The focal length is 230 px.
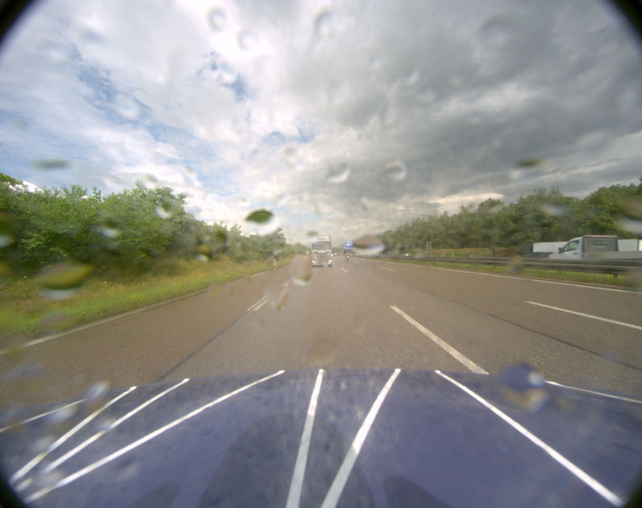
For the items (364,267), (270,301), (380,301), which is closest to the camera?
(380,301)

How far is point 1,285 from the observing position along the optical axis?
9.12 meters

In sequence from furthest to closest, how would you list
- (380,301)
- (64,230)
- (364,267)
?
(364,267)
(64,230)
(380,301)

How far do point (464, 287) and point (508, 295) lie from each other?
1.79 metres

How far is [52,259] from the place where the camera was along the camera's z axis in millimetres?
11089

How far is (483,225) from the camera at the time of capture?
200 feet

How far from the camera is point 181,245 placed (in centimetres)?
2339

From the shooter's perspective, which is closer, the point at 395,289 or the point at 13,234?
the point at 395,289

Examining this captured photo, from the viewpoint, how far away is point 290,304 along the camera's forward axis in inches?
302

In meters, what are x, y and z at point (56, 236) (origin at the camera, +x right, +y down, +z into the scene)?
(-12.39, -0.95, 10.52)

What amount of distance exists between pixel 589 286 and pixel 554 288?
1.37 m

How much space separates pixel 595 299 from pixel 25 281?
21181 millimetres

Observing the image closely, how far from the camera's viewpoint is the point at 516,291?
863 centimetres

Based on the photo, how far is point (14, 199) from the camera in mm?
9572

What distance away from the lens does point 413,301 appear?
24.5ft

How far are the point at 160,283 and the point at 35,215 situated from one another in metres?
7.33

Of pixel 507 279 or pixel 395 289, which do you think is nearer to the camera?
pixel 395 289

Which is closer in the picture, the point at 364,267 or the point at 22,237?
the point at 22,237

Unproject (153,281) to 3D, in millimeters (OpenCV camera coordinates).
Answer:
(-11635, 1690, 15523)

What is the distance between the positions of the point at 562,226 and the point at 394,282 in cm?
5848

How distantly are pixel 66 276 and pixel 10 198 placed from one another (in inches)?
158

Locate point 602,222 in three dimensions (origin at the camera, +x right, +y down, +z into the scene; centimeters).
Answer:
(4992, -601, 4017)

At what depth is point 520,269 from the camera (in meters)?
12.4
